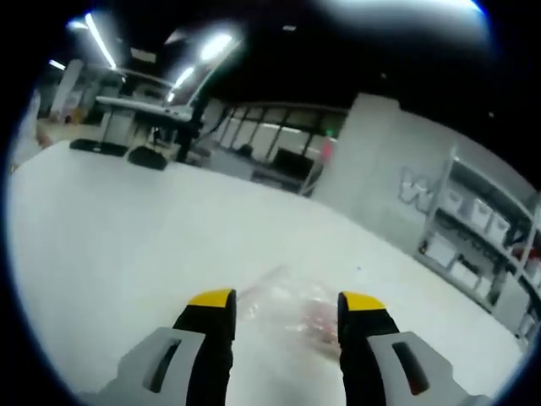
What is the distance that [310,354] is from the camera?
0.322ft

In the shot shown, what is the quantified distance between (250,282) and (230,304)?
0.259 ft

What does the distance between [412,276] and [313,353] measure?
48.6cm

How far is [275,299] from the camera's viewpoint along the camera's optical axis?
0.148 m

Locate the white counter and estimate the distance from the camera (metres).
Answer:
(128, 228), 0.128 metres

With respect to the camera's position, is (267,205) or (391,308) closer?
(391,308)

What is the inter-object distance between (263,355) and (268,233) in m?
0.209

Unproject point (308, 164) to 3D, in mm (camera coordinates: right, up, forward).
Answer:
(423, 742, 2818)

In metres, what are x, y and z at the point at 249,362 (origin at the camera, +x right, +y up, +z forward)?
(-0.019, -0.092, 0.078)

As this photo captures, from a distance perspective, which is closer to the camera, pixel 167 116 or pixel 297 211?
pixel 167 116

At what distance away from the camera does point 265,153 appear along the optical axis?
4.084 metres

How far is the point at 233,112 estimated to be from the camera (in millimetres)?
4749

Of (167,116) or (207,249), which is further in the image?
(167,116)

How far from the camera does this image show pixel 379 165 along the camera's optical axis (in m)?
2.291

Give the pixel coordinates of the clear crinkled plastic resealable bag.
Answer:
(292,311)

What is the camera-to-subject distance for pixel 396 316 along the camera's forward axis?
0.178m

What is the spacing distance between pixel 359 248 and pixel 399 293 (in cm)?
19.8

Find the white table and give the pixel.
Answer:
(128, 245)

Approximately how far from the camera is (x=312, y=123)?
348.6 cm

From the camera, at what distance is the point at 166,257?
129mm
